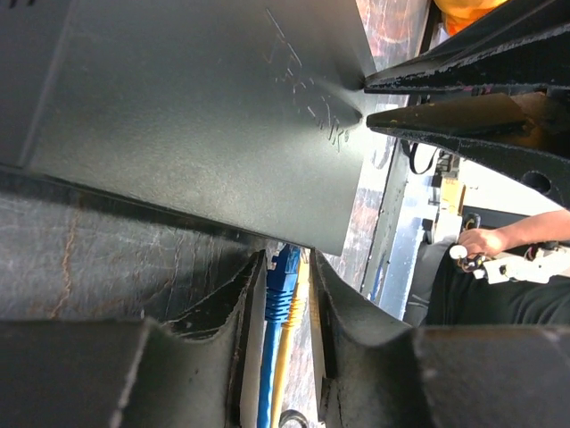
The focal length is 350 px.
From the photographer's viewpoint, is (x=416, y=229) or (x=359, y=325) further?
(x=416, y=229)

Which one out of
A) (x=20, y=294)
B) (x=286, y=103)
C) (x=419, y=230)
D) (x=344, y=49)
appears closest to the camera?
(x=20, y=294)

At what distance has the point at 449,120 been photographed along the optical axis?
15.2 centimetres

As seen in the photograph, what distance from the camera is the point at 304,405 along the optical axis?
0.877ft

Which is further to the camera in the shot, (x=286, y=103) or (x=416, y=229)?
(x=416, y=229)

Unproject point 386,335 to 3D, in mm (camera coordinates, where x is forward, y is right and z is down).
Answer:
(66, 19, 23)

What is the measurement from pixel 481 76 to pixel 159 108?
0.110 m

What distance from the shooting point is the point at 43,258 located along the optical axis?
7.4 cm

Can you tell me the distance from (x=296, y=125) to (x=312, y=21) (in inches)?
1.28

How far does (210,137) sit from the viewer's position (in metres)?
0.079

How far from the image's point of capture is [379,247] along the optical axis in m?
0.416

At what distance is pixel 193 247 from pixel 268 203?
0.031m

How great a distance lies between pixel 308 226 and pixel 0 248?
98 mm

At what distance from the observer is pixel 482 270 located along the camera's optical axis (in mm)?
886

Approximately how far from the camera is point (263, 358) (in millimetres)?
154

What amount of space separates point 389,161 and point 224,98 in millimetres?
335

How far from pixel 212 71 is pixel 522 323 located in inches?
38.83

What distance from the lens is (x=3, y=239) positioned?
6.7cm

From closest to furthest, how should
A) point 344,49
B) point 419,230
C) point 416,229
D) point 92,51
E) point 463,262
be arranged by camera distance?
point 92,51 < point 344,49 < point 416,229 < point 419,230 < point 463,262

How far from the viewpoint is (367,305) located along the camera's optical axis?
90 millimetres

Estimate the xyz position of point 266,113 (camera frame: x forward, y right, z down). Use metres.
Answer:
(0.097, -0.005, -0.028)

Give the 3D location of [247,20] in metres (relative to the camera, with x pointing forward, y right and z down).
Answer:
(0.082, -0.009, -0.045)

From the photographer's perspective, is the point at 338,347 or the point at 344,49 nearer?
the point at 338,347
